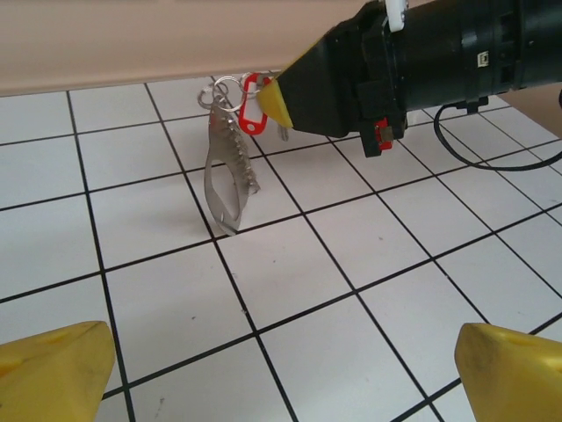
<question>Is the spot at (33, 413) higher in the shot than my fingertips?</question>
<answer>No.</answer>
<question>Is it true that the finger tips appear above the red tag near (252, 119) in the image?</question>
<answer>No.</answer>
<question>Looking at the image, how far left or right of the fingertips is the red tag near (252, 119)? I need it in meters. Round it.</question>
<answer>From here, 0.02 m to the left.</answer>
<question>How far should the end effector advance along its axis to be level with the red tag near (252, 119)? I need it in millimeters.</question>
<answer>Something like 198 mm.</answer>
